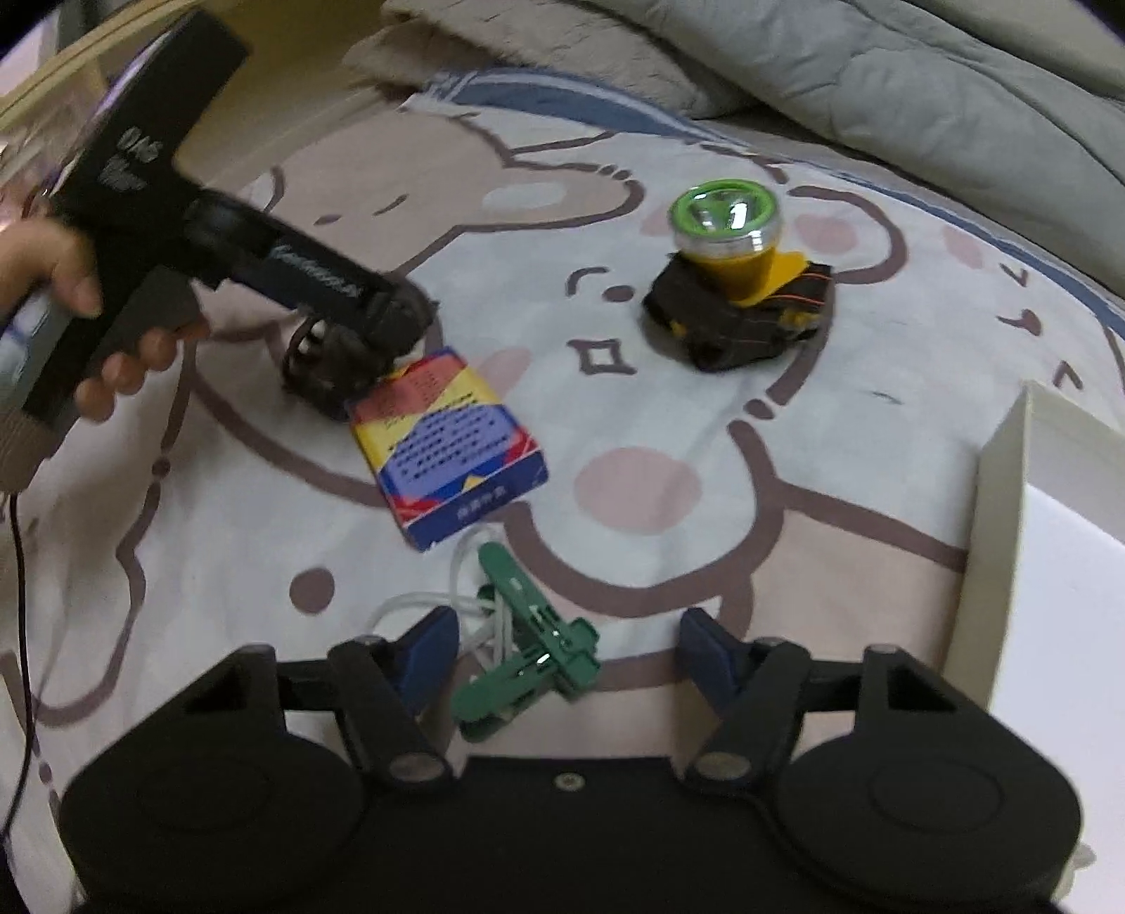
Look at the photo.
The green clothespin seen at (556, 658) is how far from the colourful small box seen at (447, 452)?
Estimated: 3.7 inches.
How wide should I open the fingers to get around the colourful small box?
About 2.3 inches across.
Which of the colourful small box and the green clothespin is at the front, depth-wise?
Closer: the green clothespin
